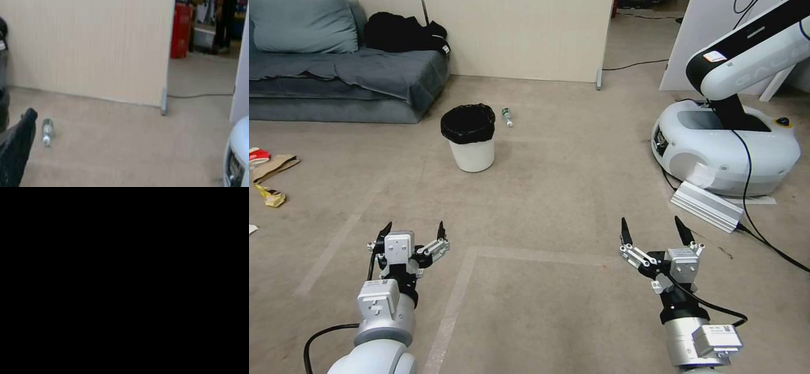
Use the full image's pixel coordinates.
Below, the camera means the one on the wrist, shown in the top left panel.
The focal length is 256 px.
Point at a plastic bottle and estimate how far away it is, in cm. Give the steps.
Position in the image: (46, 130)
Opposite edges: (47, 118), (47, 146)
Span in the image = 146 - 118 = 28 px
Actual span ≈ 12.9 cm
Depth = focal length · actual span / span in the image = 256 · 12.9 / 28 = 117.9 cm
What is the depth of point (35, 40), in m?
1.792
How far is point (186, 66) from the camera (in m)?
3.164
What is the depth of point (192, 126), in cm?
157.0
